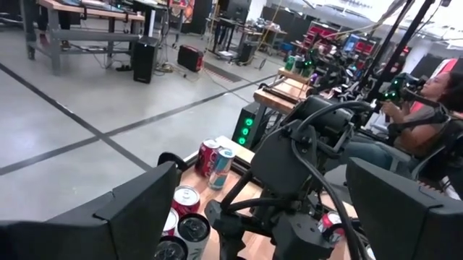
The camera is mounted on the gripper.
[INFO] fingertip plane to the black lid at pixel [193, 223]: 21 cm
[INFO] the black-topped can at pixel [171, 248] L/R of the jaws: Left
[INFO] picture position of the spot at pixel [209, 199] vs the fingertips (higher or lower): Lower
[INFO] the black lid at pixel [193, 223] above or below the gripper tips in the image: Below
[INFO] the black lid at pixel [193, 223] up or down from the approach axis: Down
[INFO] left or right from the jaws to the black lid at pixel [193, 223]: Left
